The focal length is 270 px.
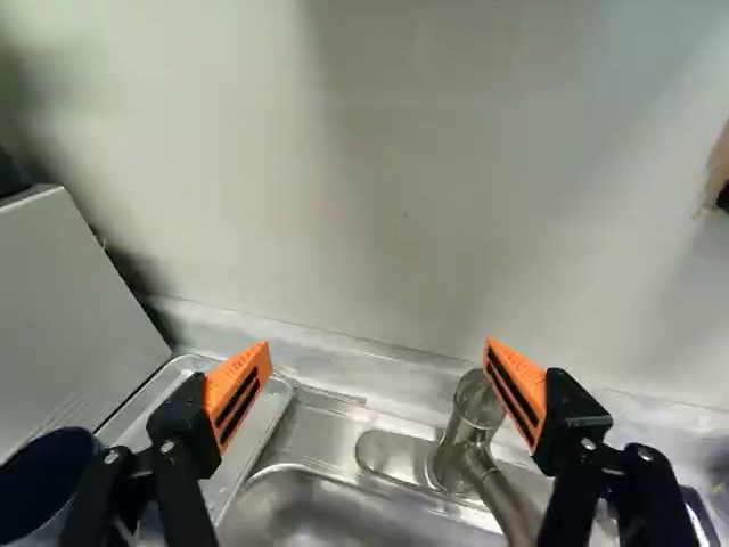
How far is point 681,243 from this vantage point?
229 mm

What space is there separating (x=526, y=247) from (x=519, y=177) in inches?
2.78

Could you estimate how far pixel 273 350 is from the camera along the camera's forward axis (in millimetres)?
449

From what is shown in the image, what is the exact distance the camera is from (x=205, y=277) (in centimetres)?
43.2

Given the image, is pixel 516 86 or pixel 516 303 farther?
pixel 516 303

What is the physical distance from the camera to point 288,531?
33.1cm

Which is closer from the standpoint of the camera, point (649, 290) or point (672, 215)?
point (672, 215)

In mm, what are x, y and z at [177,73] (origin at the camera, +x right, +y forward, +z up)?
(-192, 260, 205)

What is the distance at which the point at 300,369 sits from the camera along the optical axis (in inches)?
18.02

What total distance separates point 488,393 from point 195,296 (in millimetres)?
477

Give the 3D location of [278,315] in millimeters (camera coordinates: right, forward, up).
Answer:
(-154, 438, -50)

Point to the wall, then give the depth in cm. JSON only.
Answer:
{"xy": [388, 171], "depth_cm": 26.1}

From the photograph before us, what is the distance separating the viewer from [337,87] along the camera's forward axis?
232 millimetres

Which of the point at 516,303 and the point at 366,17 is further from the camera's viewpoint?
the point at 516,303

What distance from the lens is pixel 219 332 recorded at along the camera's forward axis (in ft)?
1.516

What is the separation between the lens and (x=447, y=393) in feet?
1.293

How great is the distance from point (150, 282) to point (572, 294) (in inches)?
25.02

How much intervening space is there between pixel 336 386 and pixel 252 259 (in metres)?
0.242
